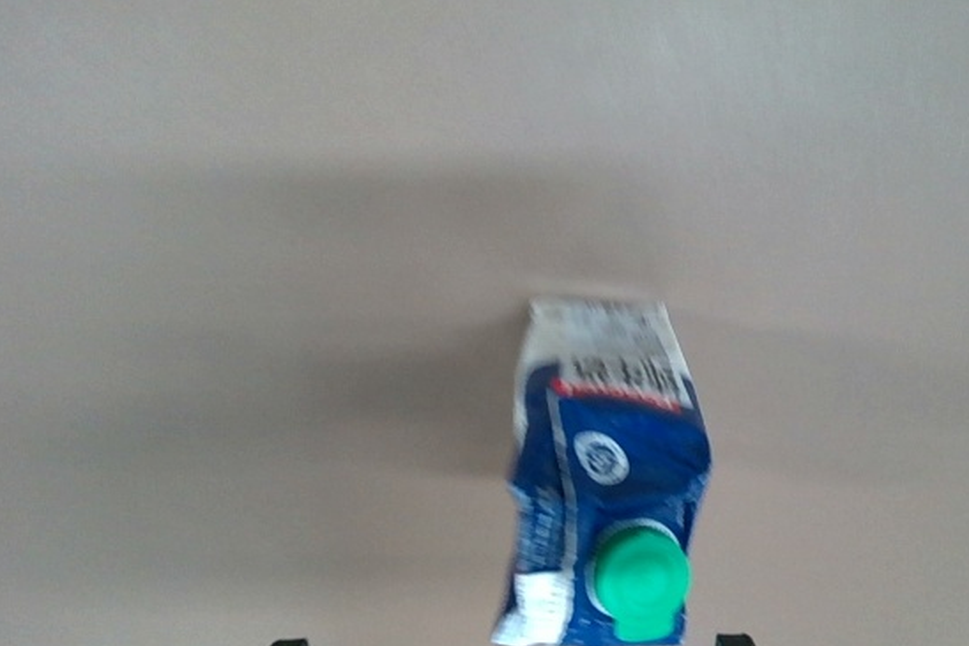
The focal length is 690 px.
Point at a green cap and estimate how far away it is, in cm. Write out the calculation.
Pixel: (639, 581)
Edges: (641, 526), (641, 641)
Size in pixels = 641 - 526 = 115 px
Actual size ~ 3.8 cm
Distance = focal length * actual size / size in pixels = 690 * 3.8 / 115 = 22.8 cm
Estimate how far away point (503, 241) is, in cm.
37.3
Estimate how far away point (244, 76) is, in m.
0.345
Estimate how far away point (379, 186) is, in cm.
36.4
